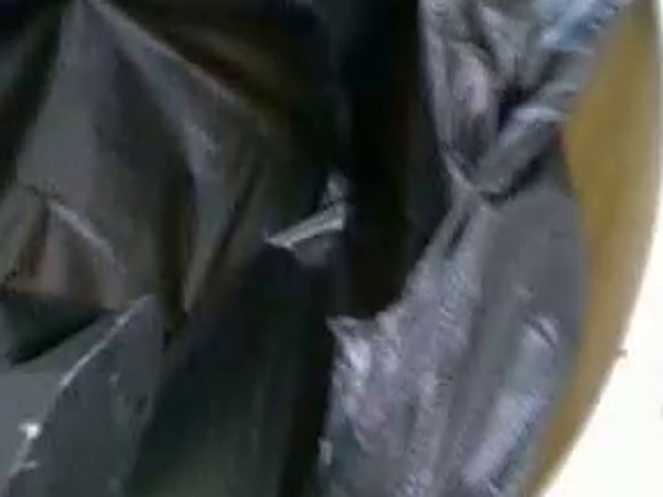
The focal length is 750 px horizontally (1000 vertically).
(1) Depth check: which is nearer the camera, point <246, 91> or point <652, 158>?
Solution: point <652, 158>
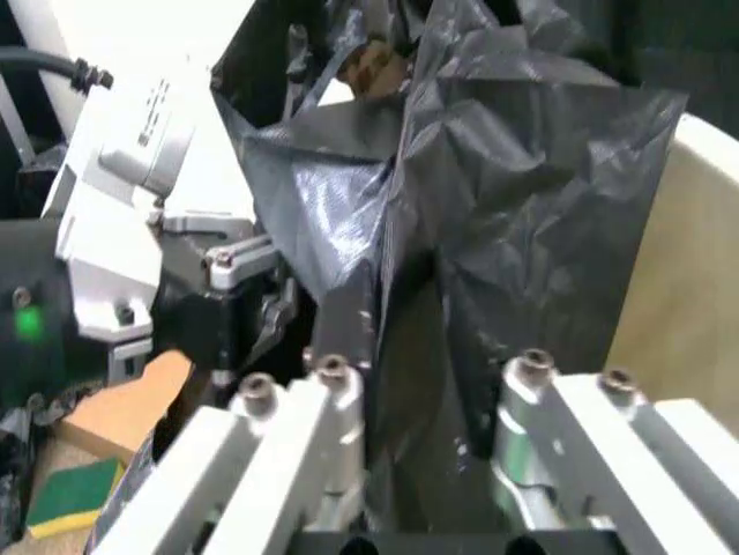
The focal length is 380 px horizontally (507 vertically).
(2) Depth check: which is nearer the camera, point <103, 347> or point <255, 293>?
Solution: point <103, 347>
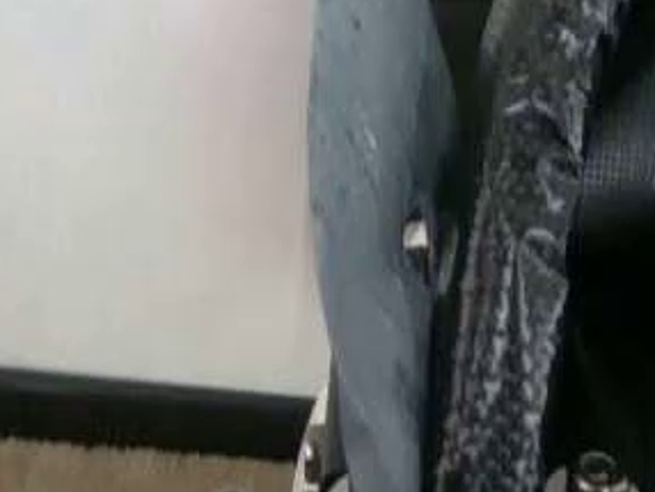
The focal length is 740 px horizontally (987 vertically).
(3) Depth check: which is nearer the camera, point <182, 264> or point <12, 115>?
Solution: point <12, 115>
